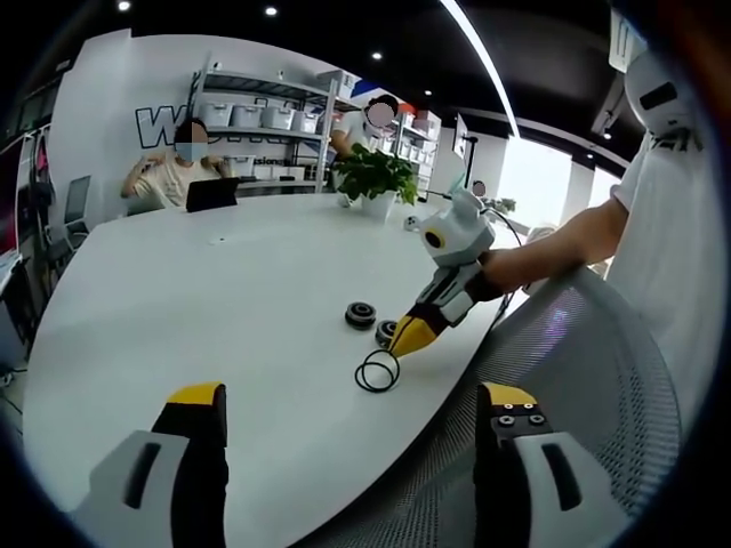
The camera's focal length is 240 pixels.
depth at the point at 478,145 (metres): 4.688
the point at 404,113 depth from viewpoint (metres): 3.280
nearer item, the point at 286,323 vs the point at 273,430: point at 273,430
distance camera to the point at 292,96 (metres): 2.273
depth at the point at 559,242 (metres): 0.243
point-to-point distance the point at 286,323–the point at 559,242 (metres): 0.392
